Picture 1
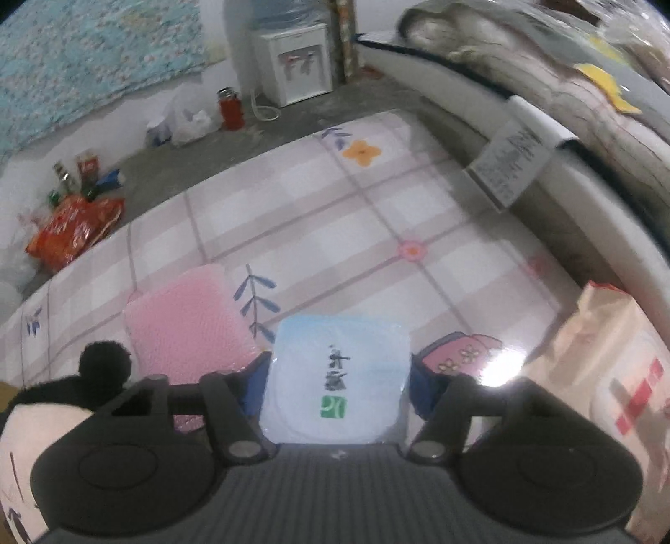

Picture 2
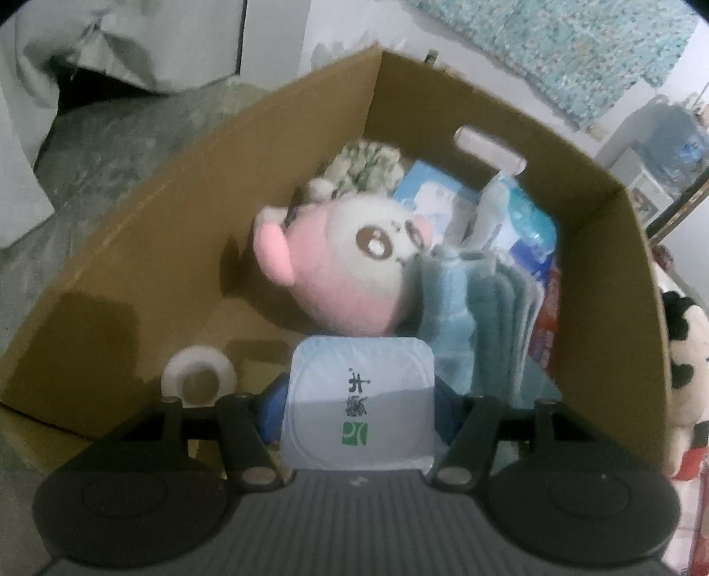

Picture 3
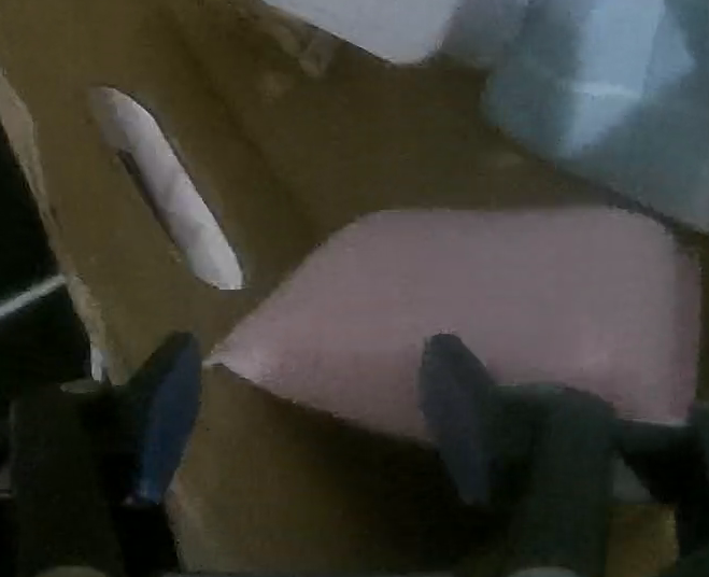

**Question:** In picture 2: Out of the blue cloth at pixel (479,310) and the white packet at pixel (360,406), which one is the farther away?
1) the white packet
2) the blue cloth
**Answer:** 2)

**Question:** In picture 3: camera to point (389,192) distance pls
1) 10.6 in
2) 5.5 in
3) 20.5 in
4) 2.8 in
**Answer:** 1)

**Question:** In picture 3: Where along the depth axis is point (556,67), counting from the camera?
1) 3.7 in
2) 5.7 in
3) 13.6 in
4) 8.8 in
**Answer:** 4)

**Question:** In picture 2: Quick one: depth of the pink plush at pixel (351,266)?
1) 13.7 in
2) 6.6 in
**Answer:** 2)

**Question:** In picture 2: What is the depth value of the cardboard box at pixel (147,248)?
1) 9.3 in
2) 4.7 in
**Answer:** 2)

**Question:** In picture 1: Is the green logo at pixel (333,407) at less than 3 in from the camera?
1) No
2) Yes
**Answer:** 1)

